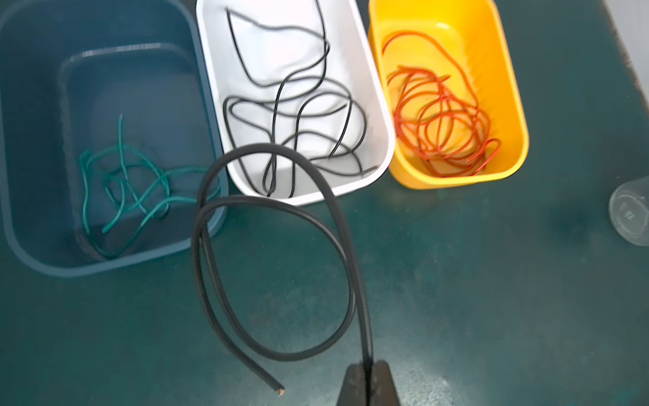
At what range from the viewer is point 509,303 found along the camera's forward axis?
0.36m

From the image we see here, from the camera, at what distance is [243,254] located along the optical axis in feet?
1.15

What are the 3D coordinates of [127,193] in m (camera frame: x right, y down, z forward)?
(-0.199, -0.009, 0.353)

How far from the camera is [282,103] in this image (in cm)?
38.6

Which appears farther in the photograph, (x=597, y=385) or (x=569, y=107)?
(x=569, y=107)

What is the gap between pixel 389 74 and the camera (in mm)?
408

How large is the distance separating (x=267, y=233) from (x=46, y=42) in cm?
27.3

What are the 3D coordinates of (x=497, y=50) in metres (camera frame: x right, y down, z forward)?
(0.212, -0.174, 0.366)

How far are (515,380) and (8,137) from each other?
0.54 meters

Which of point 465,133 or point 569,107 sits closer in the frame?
point 465,133

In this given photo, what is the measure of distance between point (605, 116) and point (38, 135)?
2.270 ft

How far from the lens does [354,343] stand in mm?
338

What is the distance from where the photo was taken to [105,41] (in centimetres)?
37.0

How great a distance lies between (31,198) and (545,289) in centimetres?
53.5

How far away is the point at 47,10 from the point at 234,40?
164mm

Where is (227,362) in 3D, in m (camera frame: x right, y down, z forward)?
(-0.093, 0.147, 0.327)

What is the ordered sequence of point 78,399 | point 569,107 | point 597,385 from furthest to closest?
point 569,107 > point 597,385 > point 78,399

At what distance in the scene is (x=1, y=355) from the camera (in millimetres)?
318

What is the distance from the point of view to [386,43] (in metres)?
0.42

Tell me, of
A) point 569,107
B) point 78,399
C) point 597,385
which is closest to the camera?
point 78,399

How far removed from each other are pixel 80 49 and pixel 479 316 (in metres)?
0.52

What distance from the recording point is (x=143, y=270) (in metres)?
0.34
